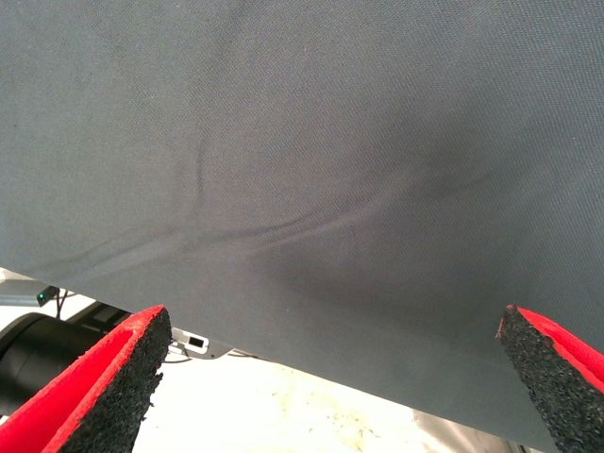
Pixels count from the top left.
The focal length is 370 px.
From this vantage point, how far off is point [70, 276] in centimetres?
19.6 centimeters
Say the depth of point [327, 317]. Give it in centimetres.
19.0 centimeters
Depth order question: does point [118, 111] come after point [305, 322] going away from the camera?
no
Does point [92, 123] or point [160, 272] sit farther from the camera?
point [160, 272]
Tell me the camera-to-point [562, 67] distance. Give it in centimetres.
13.1 centimeters
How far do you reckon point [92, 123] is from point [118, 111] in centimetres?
1.4 centimeters
